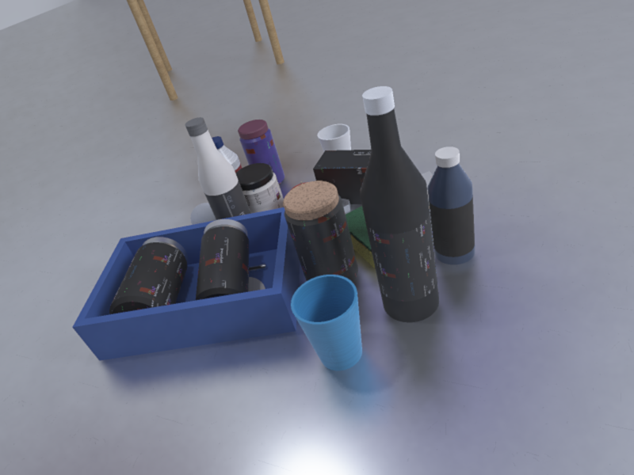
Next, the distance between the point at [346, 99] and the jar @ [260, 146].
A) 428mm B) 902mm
A
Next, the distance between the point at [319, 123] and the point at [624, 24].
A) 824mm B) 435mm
A
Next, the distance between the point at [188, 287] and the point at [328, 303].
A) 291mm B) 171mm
A
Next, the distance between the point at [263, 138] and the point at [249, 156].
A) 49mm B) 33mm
A
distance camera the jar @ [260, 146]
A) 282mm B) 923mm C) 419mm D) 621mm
B
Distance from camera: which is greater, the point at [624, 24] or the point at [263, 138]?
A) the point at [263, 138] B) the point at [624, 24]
B
